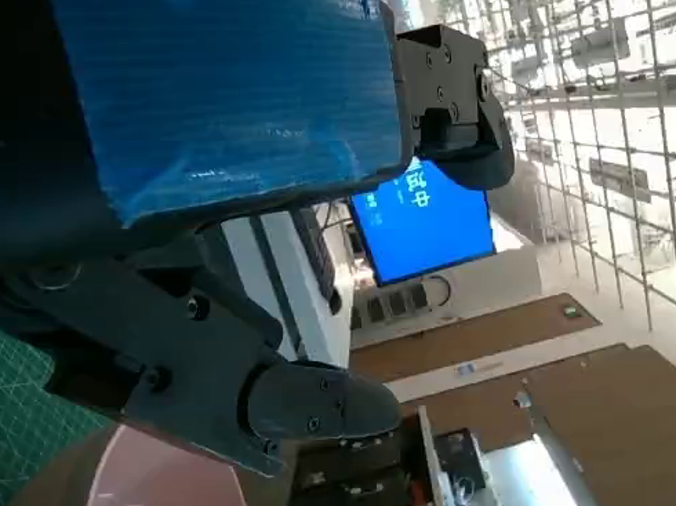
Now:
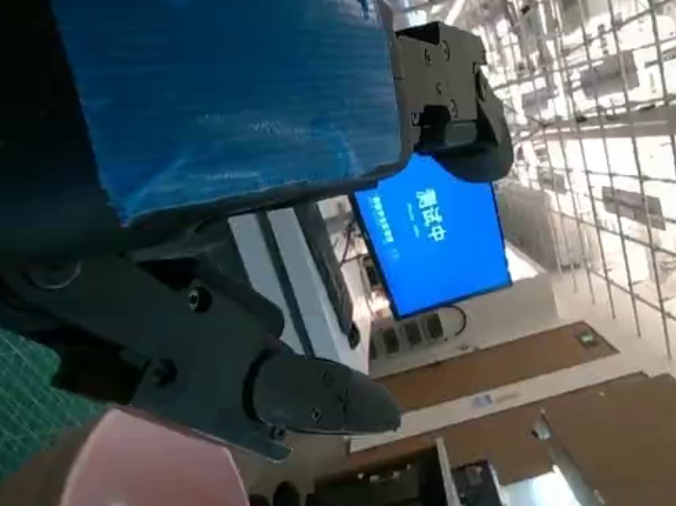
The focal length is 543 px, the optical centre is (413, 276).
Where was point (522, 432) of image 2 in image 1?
[503, 401]
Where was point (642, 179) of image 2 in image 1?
[629, 152]
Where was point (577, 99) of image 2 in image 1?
[567, 69]
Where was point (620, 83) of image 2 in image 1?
[610, 53]
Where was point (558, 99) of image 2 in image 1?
[547, 68]
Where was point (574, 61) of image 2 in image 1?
[565, 29]
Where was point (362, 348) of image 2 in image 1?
[343, 314]
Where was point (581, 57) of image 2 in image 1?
[572, 25]
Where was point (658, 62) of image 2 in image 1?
[650, 32]
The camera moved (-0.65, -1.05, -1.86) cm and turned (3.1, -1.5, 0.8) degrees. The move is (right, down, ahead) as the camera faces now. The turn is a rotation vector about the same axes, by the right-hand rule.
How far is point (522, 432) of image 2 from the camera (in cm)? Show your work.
Match in image 1: (503, 401)
Lens distortion: small
Without the rotation = (503, 401) rotated by (-3.1, 1.5, -0.8) degrees = (521, 432)
Shift in x = 521 - 522 = -1 px, too small to triangulate
Estimated depth ≈ 359.7 cm
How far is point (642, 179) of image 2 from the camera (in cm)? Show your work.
Match in image 1: (629, 152)
Lens distortion: small
Without the rotation = (629, 152) rotated by (-3.1, 1.5, -0.8) degrees = (642, 178)
Shift in y = 178 - 179 = -1 px, too small to triangulate
Estimated depth ≈ 404.7 cm
